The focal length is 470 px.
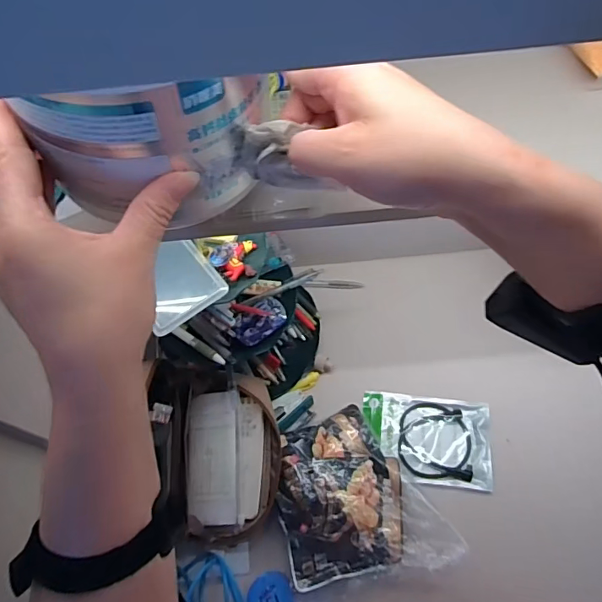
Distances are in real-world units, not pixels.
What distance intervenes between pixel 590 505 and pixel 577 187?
0.525m

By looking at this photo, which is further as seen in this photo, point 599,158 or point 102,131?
point 599,158

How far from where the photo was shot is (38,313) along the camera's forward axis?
22.4 cm

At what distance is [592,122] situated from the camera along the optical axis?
39.0cm

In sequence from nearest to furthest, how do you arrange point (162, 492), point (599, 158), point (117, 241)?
point (117, 241) → point (162, 492) → point (599, 158)

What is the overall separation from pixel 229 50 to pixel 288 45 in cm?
7.8

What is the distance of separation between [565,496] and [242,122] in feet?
1.973

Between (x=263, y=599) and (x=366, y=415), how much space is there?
249mm

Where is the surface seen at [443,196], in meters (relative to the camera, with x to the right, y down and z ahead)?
(0.066, -0.049, 0.215)

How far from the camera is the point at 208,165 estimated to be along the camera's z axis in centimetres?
25.4

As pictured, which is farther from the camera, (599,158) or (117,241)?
(599,158)

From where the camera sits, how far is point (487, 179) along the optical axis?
20.4 cm

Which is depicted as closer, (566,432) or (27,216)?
(27,216)

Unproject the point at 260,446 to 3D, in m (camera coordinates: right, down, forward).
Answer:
(-0.051, 0.185, 0.617)

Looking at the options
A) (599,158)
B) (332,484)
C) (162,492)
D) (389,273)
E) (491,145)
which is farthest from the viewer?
(389,273)

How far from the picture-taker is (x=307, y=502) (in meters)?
0.577

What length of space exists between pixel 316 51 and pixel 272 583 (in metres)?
0.663

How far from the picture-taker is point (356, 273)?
75.8 cm

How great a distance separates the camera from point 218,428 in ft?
2.047

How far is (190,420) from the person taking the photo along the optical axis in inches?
24.98

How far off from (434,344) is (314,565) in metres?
0.347

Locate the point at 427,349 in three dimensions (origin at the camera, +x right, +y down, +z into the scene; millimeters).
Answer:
(197, 74, 730)

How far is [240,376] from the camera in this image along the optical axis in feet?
2.097
